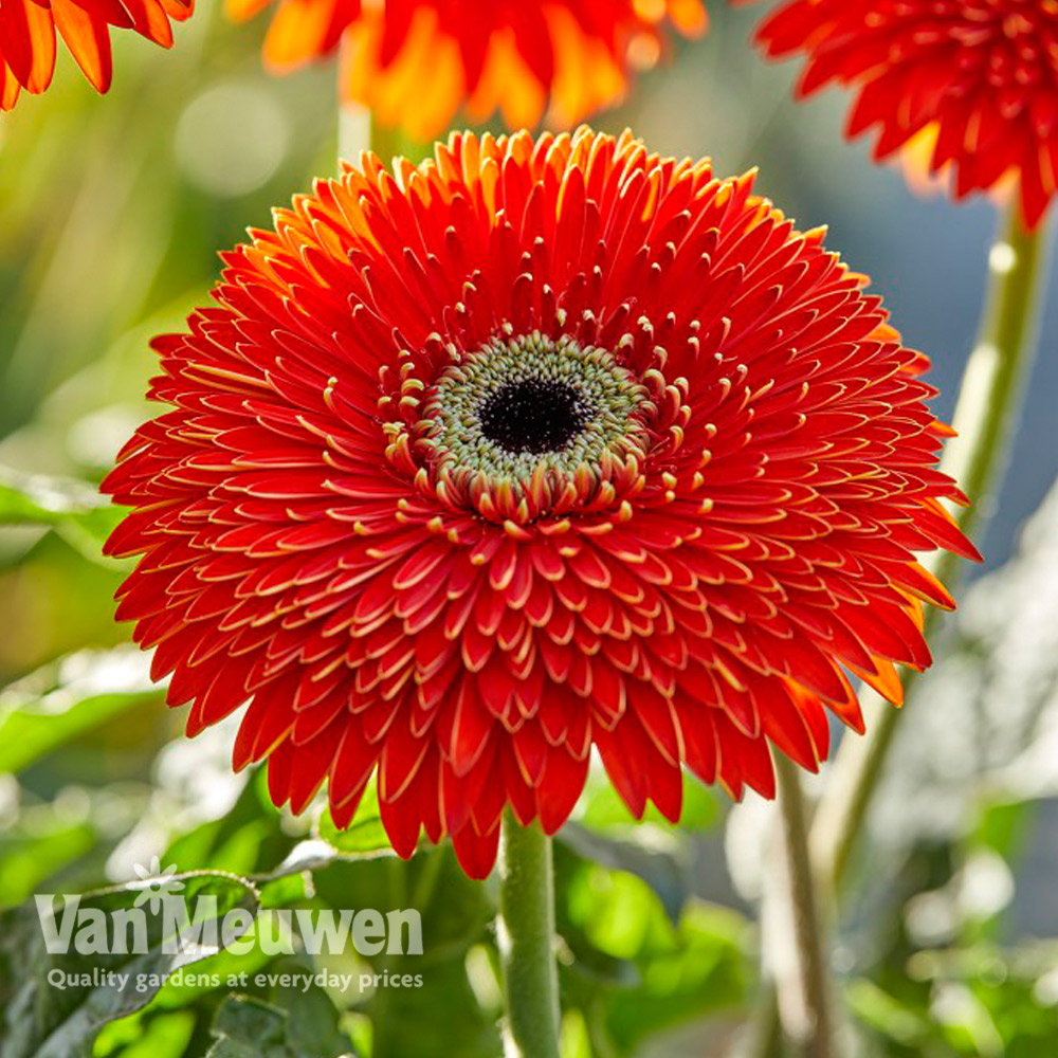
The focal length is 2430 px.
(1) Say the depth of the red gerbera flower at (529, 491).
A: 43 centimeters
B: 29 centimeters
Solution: B
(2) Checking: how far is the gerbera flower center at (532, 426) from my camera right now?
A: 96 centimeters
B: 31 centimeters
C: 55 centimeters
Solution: B
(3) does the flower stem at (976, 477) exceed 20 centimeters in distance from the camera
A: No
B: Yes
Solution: B
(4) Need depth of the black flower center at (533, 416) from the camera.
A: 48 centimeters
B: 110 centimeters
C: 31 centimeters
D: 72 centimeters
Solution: C
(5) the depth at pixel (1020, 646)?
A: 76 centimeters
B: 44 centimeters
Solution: B
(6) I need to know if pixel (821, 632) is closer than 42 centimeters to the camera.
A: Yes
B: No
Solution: A
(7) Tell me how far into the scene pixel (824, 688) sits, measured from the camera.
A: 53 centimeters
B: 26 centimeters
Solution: B
